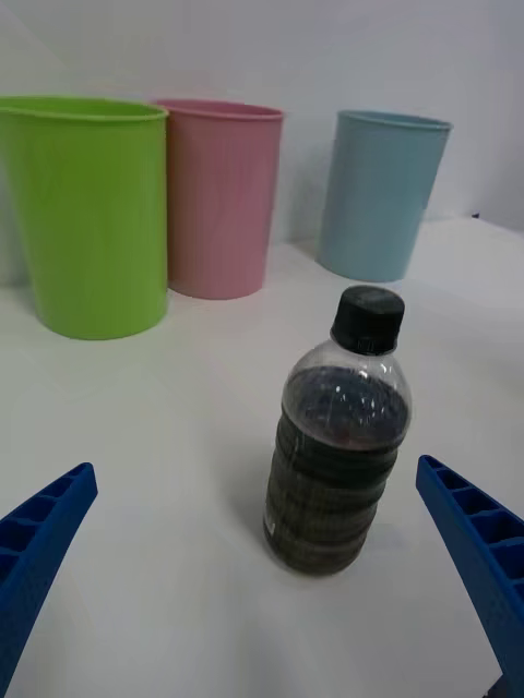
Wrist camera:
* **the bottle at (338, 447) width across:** 6.4 cm.
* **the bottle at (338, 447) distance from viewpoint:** 20.5 cm.
